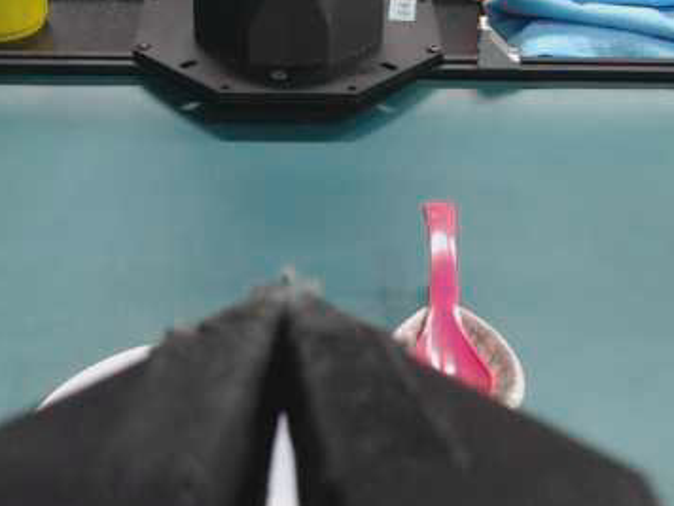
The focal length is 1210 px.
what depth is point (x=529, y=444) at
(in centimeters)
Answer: ~7.7 cm
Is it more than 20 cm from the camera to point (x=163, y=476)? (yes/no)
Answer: no
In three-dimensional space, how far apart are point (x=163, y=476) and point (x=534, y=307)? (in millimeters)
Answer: ~577 mm
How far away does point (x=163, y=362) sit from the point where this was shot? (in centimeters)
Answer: ~9.1 cm
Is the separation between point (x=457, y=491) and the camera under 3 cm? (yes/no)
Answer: no
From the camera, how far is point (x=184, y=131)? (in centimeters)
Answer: ~77.2 cm
